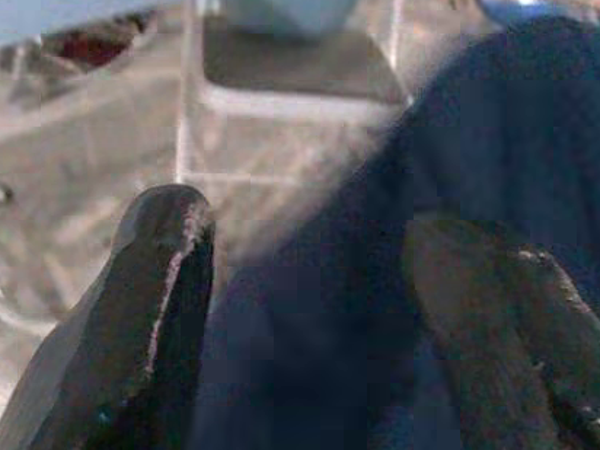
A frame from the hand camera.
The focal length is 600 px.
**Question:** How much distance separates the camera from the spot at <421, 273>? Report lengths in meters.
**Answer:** The depth is 0.098m.

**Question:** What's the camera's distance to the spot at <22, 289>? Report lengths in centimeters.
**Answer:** Estimated at 102.0cm.

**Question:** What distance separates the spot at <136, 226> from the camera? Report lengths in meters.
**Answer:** 0.084m or so.

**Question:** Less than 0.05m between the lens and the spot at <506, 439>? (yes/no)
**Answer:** no

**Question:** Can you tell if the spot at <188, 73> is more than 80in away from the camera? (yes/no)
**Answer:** no

